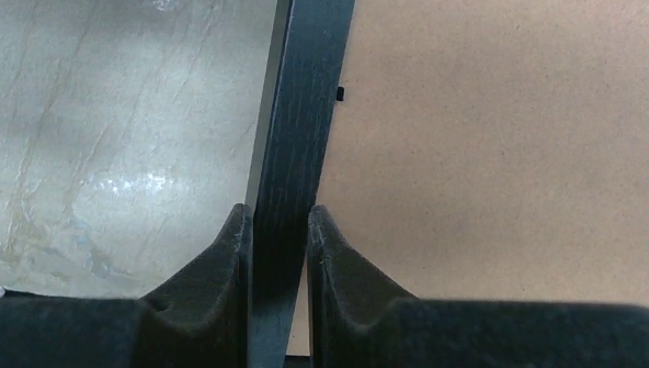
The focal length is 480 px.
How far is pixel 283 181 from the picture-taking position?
13.4 centimetres

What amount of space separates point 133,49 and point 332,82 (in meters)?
0.102

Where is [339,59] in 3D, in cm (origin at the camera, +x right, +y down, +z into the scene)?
(0.4, -3.4, 13.0)

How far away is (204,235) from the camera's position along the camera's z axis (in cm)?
21.4

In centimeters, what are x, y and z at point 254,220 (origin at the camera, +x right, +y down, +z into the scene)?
(-1.9, 1.0, 13.1)

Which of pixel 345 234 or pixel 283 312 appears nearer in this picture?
pixel 283 312

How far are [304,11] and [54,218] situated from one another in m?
0.153

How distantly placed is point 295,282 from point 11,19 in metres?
0.153

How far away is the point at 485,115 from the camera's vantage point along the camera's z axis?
0.199 m

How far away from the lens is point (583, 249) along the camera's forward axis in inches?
8.91

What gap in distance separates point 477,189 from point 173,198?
0.432ft

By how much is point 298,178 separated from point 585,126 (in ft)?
0.458

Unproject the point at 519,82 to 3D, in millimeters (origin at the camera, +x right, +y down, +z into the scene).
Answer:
(78, -41, 198)

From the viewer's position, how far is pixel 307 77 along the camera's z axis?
128mm

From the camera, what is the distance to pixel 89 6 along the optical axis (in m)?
0.180

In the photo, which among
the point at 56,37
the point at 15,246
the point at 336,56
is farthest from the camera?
the point at 15,246

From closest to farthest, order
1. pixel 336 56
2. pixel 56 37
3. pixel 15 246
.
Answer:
pixel 336 56 < pixel 56 37 < pixel 15 246

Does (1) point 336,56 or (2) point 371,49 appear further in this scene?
(2) point 371,49

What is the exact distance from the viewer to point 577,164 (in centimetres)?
21.2

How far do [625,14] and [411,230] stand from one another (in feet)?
0.396

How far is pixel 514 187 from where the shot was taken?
0.693ft

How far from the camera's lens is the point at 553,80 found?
199 millimetres

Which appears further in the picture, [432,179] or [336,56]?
[432,179]
